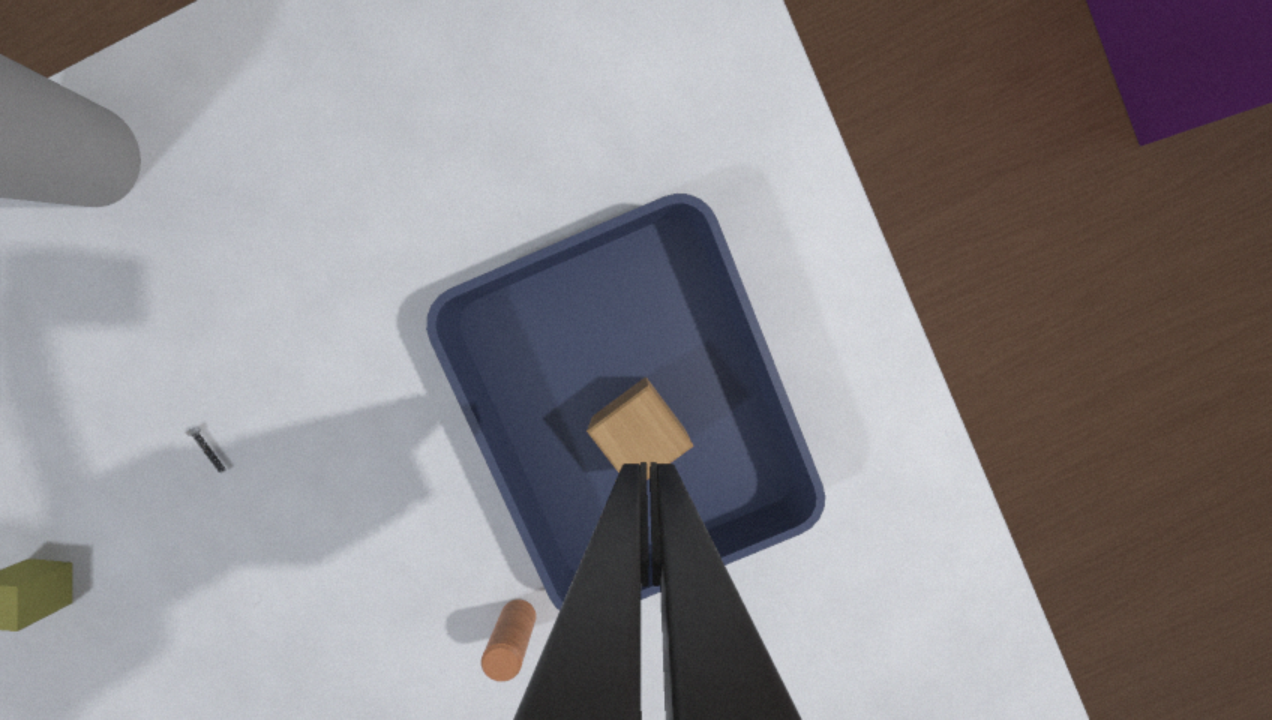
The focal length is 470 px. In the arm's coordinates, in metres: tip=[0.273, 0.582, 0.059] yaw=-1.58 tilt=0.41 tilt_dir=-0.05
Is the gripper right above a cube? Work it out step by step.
Cube: pixel (639, 429)
Going straight down, the gripper lands at: (640, 409)
Error right in the image ~ 0.000 m
Error up in the image ~ -0.010 m
Image right, in the arm's axes = (cos(yaw), sin(yaw)) = (cos(-1.58), sin(-1.58)) = (-0.009, -1.000)
Image up, in the arm's axes = (-sin(yaw), cos(yaw)) = (1.000, -0.009)
Move = error right * image right + error up * image up = 0.000 * (-0.009, -1.000) + (-0.010) * (1.000, -0.009) = (-0.010, 0.000) m
Target = tip + move = (0.273, 0.582) + (-0.010, 0.000) = (0.263, 0.582) m
Length of the move = sqrt((-0.010)**2 + 0.000**2) = 0.010 m
Lined up (within 0.02 m)? 0.010 < 0.02, so yes
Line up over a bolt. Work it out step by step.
Bolt: pixel (206, 447)
Going straight down, the gripper lands at: (640, 409)
Error right in the image ~ -0.243 m
Error up in the image ~ -0.029 m
Image right, in the arm's axes = (cos(yaw), sin(yaw)) = (cos(-1.58), sin(-1.58)) = (-0.009, -1.000)
Image up, in the arm's axes = (-sin(yaw), cos(yaw)) = (1.000, -0.009)
Move = error right * image right + error up * image up = -0.243 * (-0.009, -1.000) + (-0.029) * (1.000, -0.009) = (-0.027, 0.243) m
Target = tip + move = (0.273, 0.582) + (-0.027, 0.243) = (0.246, 0.825) m
Length of the move = sqrt((-0.027)**2 + 0.243**2) = 0.244 m
Lined up before moving (within 0.02 m)? 0.244 >= 0.02, so no
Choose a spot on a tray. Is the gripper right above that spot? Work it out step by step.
Tray: pixel (597, 344)
Going straight down, the gripper lands at: (640, 409)
Error right in the image ~ -0.023 m
Error up in the image ~ 0.030 m
Image right, in the arm's axes = (cos(yaw), sin(yaw)) = (cos(-1.58), sin(-1.58)) = (-0.009, -1.000)
Image up, in the arm's axes = (-sin(yaw), cos(yaw)) = (1.000, -0.009)
Move = error right * image right + error up * image up = -0.023 * (-0.009, -1.000) + 0.030 * (1.000, -0.009) = (0.030, 0.023) m
Target = tip + move = (0.273, 0.582) + (0.030, 0.023) = (0.303, 0.605) m
Length of the move = sqrt(0.030**2 + 0.023**2) = 0.038 m
Lined up (within 0.02 m)? 0.038 >= 0.02, so no
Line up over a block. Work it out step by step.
Block: pixel (33, 591)
Going straight down, the gripper lands at: (640, 409)
Error right in the image ~ -0.329 m
Error up in the image ~ -0.105 m
Image right, in the arm's axes = (cos(yaw), sin(yaw)) = (cos(-1.58), sin(-1.58)) = (-0.009, -1.000)
Image up, in the arm's axes = (-sin(yaw), cos(yaw)) = (1.000, -0.009)
Move = error right * image right + error up * image up = -0.329 * (-0.009, -1.000) + (-0.105) * (1.000, -0.009) = (-0.102, 0.330) m
Target = tip + move = (0.273, 0.582) + (-0.102, 0.330) = (0.171, 0.912) m
Length of the move = sqrt((-0.102)**2 + 0.330**2) = 0.345 m
Lined up before moving (within 0.02 m)? 0.345 >= 0.02, so no
